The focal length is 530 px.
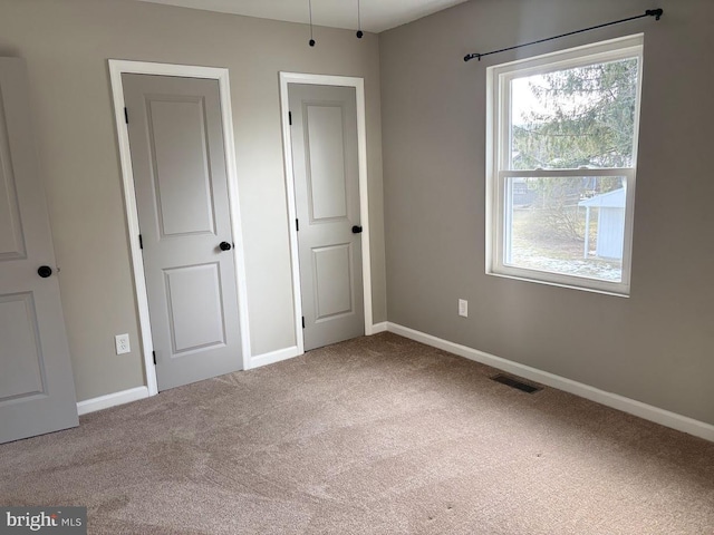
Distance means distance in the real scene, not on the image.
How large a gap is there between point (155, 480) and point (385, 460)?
1097 mm

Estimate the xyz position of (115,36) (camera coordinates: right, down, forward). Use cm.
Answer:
(-143, -137, 311)

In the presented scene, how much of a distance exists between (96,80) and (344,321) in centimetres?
245

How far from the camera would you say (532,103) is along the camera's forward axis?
3266 millimetres

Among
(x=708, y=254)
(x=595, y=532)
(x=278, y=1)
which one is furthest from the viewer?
(x=278, y=1)

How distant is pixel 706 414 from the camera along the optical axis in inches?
103

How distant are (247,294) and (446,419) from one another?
1675 mm

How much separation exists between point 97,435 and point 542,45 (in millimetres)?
3385

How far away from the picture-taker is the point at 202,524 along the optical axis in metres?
2.15

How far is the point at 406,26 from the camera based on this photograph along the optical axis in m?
3.91

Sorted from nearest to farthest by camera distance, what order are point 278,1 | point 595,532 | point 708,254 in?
point 595,532 < point 708,254 < point 278,1

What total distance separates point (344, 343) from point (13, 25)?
9.80ft

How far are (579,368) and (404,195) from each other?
1.84m

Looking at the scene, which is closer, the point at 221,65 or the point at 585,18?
the point at 585,18

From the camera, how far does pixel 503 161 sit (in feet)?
11.4

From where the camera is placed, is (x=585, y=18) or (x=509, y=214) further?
(x=509, y=214)

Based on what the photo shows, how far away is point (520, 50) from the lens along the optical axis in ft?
10.4

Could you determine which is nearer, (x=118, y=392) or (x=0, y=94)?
(x=0, y=94)

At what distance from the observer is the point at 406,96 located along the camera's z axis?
402 cm

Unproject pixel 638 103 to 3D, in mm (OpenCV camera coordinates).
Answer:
(1448, -846, 2701)

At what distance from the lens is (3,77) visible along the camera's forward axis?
269cm

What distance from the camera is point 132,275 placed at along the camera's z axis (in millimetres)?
3314

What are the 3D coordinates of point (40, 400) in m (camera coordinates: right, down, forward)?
(-1.79, 0.75, 2.97)
